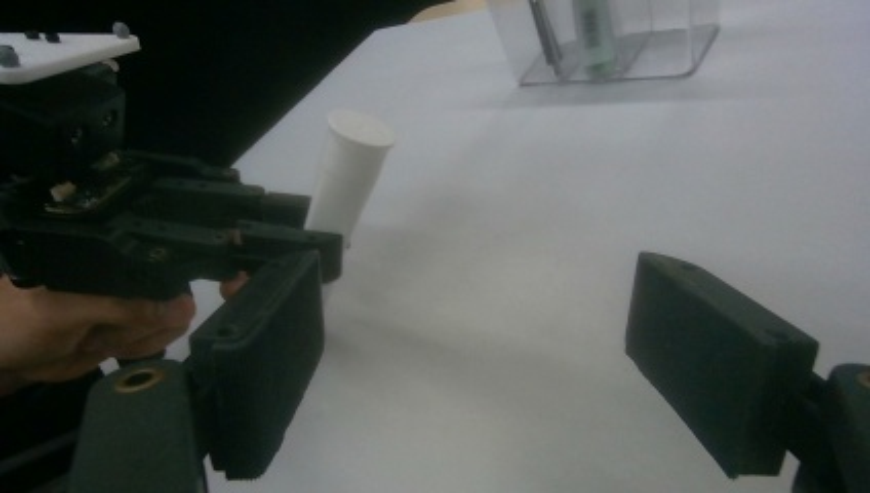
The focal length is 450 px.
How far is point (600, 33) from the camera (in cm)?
27.6
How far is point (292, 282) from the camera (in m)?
0.083
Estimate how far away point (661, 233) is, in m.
0.204
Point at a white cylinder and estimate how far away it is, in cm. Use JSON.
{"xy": [360, 138], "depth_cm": 16.4}
